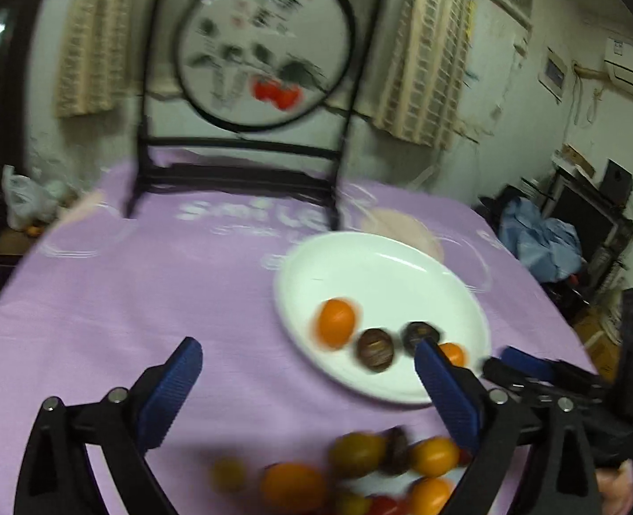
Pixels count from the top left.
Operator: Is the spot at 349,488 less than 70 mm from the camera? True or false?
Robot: False
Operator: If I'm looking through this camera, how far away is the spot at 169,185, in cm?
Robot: 44.7 cm
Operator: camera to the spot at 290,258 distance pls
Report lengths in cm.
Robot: 30.7 cm
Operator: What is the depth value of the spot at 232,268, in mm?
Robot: 317 mm
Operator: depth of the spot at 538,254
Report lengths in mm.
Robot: 834 mm
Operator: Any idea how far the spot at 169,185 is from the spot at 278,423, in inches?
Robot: 17.6 in
